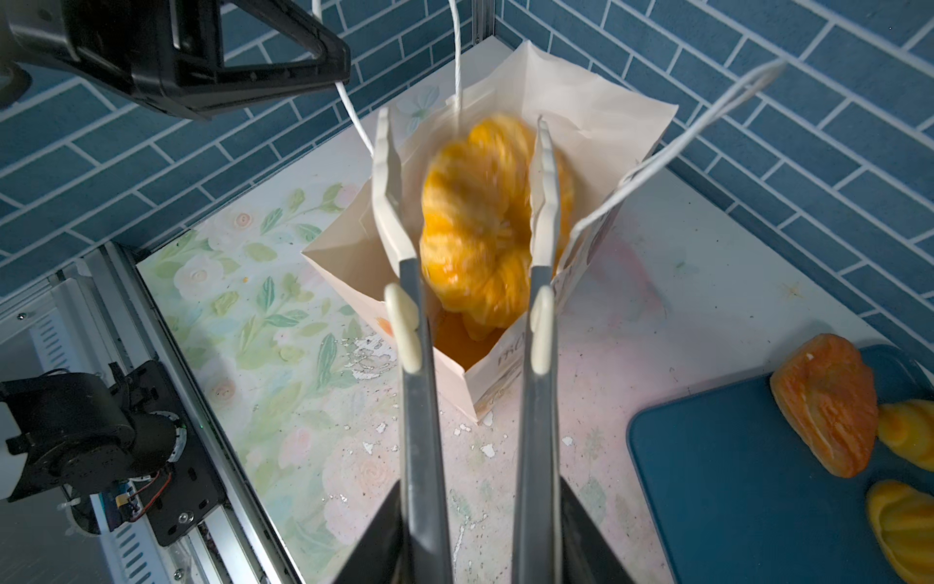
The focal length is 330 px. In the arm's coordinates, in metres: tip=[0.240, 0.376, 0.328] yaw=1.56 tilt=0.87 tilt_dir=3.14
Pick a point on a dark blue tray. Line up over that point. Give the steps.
Dark blue tray: pixel (757, 518)
Where the gripper would land: (474, 466)
Error right in the picture ≈ 0.310 m
Error up in the picture ≈ -0.051 m
Picture right, in the arm's axes = (cos(yaw), sin(yaw)) = (cos(1.56), sin(1.56)) = (0.011, 1.000)
Picture up, in the arm's axes = (-sin(yaw), cos(yaw)) = (-1.000, 0.011)
Move = error right * picture right + error up * picture up = 0.310 * (0.011, 1.000) + (-0.051) * (-1.000, 0.011) = (0.054, 0.309) m
Target = tip + move = (0.240, 0.376) + (0.054, 0.309) = (0.294, 0.685) m
Length of the move = sqrt(0.054^2 + 0.309^2) = 0.314 m
Already lined up (within 0.02 m)? 0.314 >= 0.02, so no
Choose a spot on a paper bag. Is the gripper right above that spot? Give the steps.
Paper bag: pixel (608, 124)
Where the gripper would land: (474, 466)
Error right in the picture ≈ 0.094 m
Error up in the picture ≈ 0.203 m
Picture right, in the arm's axes = (cos(yaw), sin(yaw)) = (cos(1.56), sin(1.56)) = (0.011, 1.000)
Picture up, in the arm's axes = (-sin(yaw), cos(yaw)) = (-1.000, 0.011)
Move = error right * picture right + error up * picture up = 0.094 * (0.011, 1.000) + 0.203 * (-1.000, 0.011) = (-0.202, 0.096) m
Target = tip + move = (0.240, 0.376) + (-0.202, 0.096) = (0.038, 0.472) m
Length of the move = sqrt((-0.202)^2 + 0.096^2) = 0.224 m
Lined up (within 0.02 m)? 0.224 >= 0.02, so no
